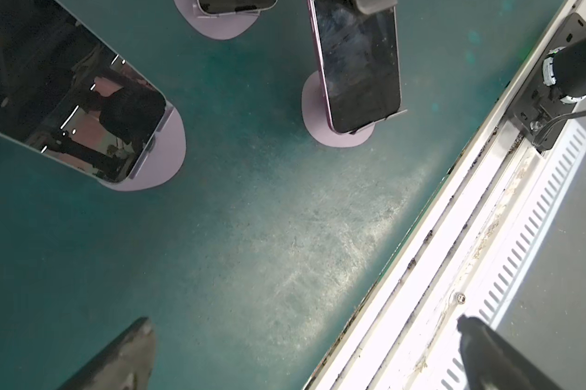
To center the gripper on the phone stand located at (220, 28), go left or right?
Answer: Left for the phone stand located at (220, 28).
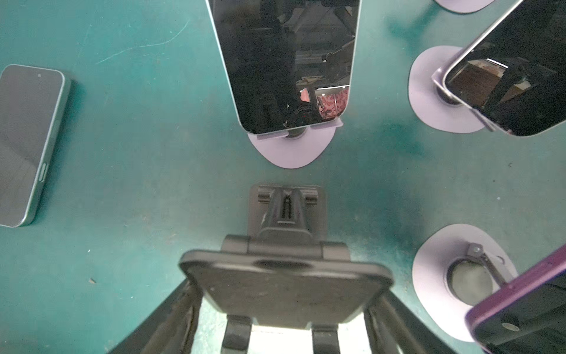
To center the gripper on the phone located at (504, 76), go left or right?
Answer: Right for the phone located at (504, 76).
